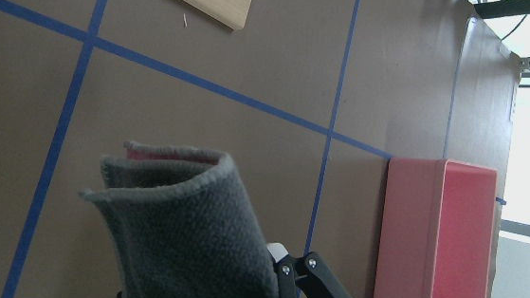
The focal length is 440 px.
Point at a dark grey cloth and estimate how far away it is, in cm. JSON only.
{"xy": [175, 208], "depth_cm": 17.8}
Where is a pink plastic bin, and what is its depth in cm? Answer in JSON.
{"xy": [437, 227], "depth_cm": 68.4}
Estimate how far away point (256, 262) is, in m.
0.20
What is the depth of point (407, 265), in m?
0.71
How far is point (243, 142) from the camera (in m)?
0.55
